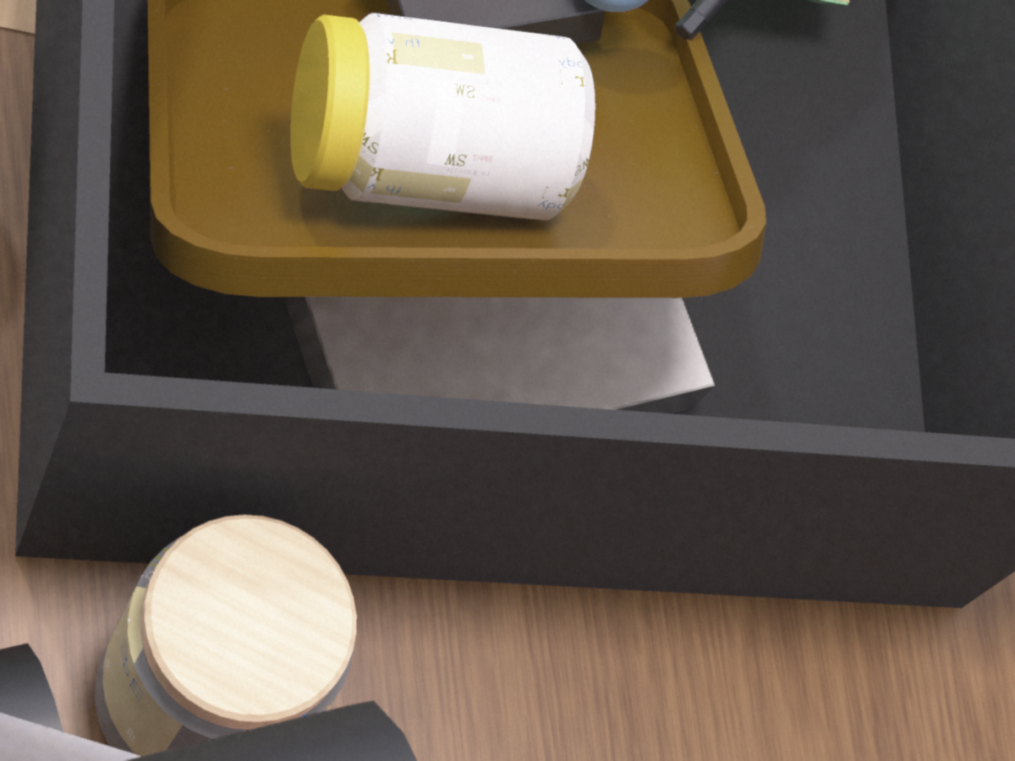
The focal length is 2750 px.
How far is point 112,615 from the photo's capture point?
1073mm

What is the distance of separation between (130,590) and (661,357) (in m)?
0.24

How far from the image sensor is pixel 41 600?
1068 mm

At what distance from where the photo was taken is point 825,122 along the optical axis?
4.075 ft

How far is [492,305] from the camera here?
1130mm

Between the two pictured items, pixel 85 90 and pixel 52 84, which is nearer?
pixel 85 90

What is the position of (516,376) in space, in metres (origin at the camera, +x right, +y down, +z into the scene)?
(0.004, -0.002, 1.122)

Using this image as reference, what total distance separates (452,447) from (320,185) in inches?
4.28

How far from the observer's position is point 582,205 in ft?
3.44

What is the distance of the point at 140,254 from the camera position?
3.699ft

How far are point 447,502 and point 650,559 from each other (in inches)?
4.34

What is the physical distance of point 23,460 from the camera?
106.6 centimetres

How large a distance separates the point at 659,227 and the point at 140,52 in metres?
0.26

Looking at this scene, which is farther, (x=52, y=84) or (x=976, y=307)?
(x=976, y=307)

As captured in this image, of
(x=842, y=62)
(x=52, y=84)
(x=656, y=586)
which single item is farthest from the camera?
(x=842, y=62)

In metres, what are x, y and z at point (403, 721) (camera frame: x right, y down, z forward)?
(-0.041, 0.135, 1.090)

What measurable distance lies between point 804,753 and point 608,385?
172 millimetres

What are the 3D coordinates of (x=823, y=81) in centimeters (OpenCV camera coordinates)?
(14.3, -13.6, 125.0)

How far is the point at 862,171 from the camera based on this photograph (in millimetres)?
1238

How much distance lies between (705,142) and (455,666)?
0.23 meters

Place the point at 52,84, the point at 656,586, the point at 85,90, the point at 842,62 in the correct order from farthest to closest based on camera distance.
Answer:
the point at 842,62 → the point at 656,586 → the point at 52,84 → the point at 85,90

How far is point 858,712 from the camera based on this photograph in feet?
3.76
